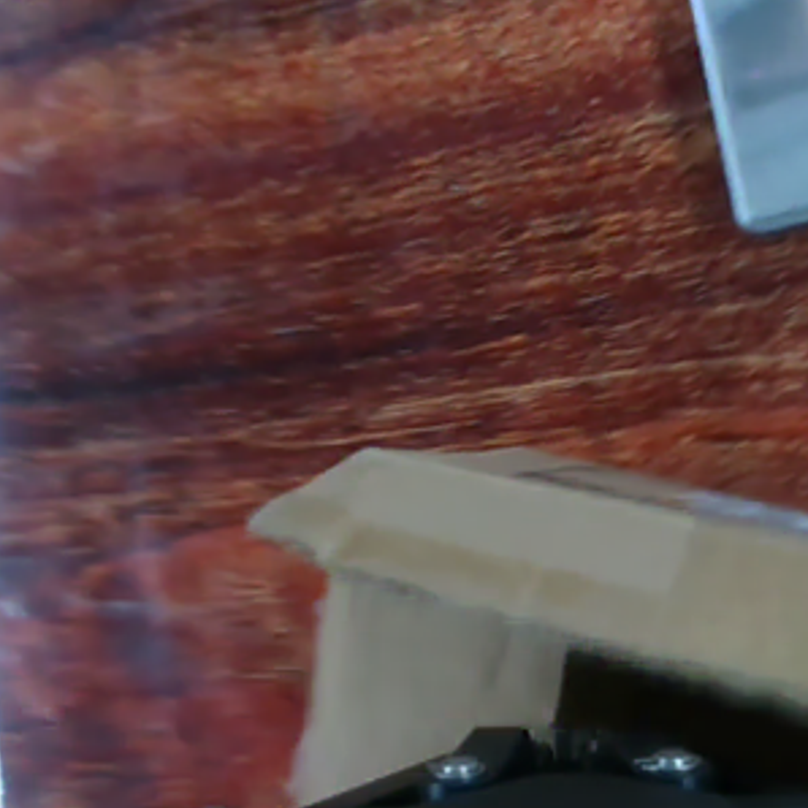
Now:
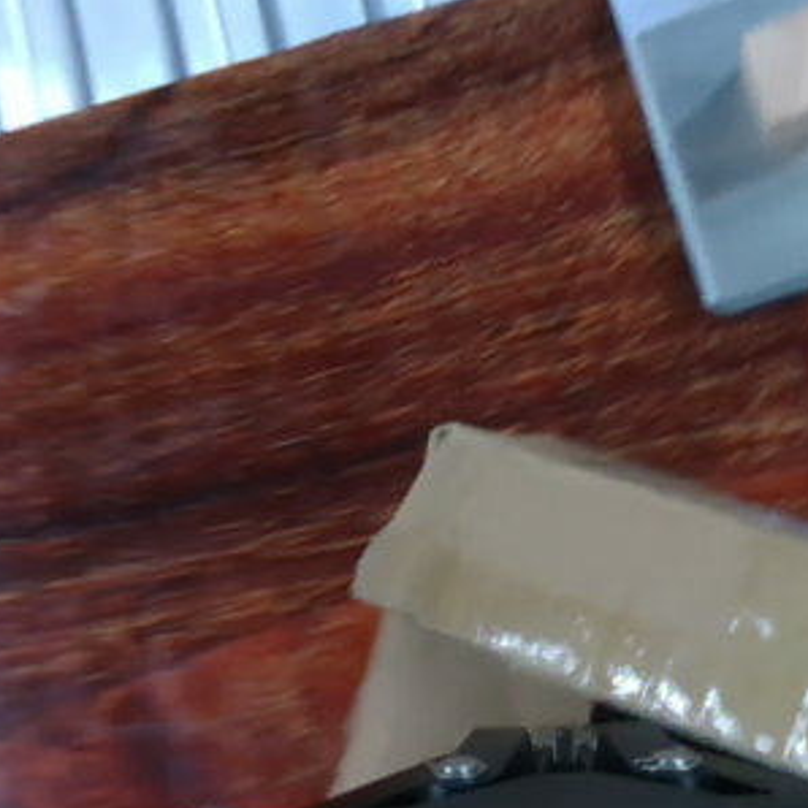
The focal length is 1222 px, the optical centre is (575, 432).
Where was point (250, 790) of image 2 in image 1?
[227, 679]
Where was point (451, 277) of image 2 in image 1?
[468, 170]
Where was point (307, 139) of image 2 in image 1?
[327, 7]
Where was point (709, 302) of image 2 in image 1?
[741, 219]
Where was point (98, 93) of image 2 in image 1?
out of view
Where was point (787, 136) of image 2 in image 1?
out of view
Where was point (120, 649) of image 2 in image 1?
[106, 525]
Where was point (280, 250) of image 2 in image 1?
[292, 126]
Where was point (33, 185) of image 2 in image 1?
[45, 36]
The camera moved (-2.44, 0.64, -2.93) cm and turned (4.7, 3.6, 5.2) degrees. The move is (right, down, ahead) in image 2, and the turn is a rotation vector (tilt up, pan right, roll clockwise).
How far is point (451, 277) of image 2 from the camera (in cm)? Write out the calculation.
Match in image 1: (468, 170)
Lens distortion: small
Corrected for the turn = (468, 170) rotated by (-4.7, -3.6, -5.2) degrees = (373, 286)
Shift in x = 373 - 451 = -78 px
Pixels from centre = 373 - 575 = -202 px
Depth = (focal length * move right - pixels from centre * move ahead) / shift = (1222 * (-2.44) - (-202) * (-2.93)) / (-78) = (-2981.68 - 591.86) / (-78) = -3573.54 / (-78) = 45.8 cm
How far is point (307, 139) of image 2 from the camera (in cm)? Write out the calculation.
Match in image 1: (327, 7)
Lens distortion: small
Corrected for the turn = (327, 7) rotated by (-4.7, -3.6, -5.2) degrees = (220, 138)
Shift in x = 220 - 307 = -87 px
Pixels from centre = 220 - 575 = -355 px
Depth = (focal length * move right - pixels from centre * move ahead) / shift = (1222 * (-2.44) - (-355) * (-2.93)) / (-87) = (-2981.68 - 1040.15) / (-87) = -4021.83 / (-87) = 46.2 cm
